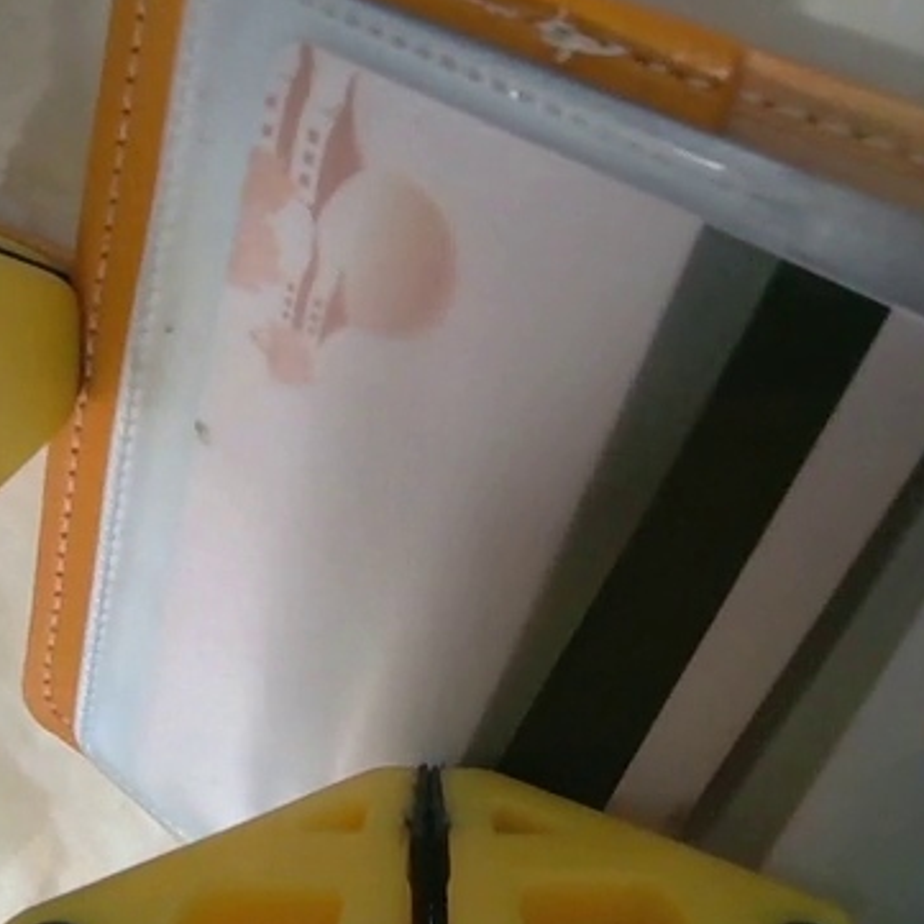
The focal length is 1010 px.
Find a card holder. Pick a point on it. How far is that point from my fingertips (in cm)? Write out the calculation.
Where the fingertips would meet: at (434, 816), depth ≈ 9.3 cm
Card holder: at (277, 14), depth ≈ 8.0 cm
Ahead = object depth - fingertip depth = 8.0 - 9.3 = -1.3 cm
Right of the fingertips ≈ -1.3 cm
Down from the fingertips ≈ -6.9 cm
Distance = sqrt(ahead^2 + right^2 + down^2) = sqrt((-1.3)^2 + (-1.3)^2 + (-6.9)^2) = 7.1 cm
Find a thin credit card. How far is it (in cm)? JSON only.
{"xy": [474, 341], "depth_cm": 7.6}
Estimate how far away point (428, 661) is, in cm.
8.6
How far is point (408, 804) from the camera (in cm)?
8.1
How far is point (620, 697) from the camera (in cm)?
7.8
